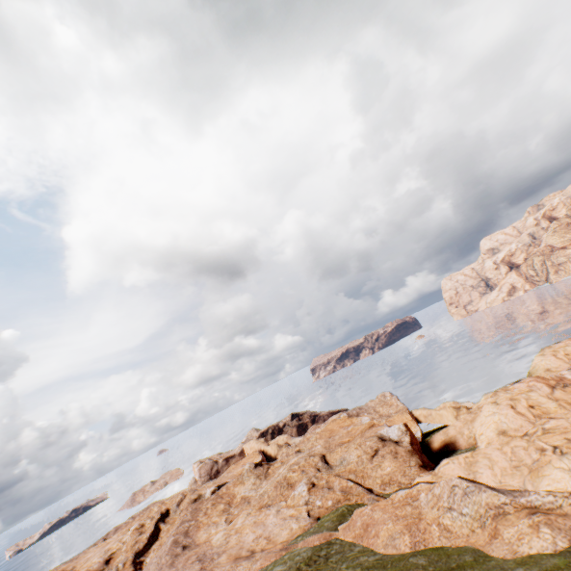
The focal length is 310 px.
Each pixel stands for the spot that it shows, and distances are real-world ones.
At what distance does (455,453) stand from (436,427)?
28.1m

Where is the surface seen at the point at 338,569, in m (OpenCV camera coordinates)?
(3.44, 18.37, 19.19)

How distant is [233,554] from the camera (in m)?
30.6

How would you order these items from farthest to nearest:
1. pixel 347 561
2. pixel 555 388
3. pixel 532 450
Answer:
pixel 555 388, pixel 532 450, pixel 347 561

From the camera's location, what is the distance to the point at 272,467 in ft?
184

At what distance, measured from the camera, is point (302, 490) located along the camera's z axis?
36291mm

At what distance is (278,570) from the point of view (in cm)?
2211

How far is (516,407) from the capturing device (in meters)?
28.6

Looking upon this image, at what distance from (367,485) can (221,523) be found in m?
22.3

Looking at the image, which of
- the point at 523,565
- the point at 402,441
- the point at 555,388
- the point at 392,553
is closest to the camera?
the point at 523,565

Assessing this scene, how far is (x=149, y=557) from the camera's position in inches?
1938

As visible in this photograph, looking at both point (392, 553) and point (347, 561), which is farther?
point (347, 561)

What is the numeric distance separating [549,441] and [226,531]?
116 ft

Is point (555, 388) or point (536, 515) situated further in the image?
point (555, 388)

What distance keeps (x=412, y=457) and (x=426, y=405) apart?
161 ft

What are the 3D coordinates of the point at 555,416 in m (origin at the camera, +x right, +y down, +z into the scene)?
(21.39, 10.48, 23.62)

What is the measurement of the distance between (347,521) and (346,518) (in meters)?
0.82

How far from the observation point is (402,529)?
64.0 feet

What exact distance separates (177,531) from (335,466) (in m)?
25.4

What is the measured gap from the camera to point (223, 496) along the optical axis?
5215cm

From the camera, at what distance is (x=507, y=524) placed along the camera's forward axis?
50.0 feet

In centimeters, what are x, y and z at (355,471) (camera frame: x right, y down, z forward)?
(913, 2415, 3882)

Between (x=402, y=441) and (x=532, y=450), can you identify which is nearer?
(x=532, y=450)
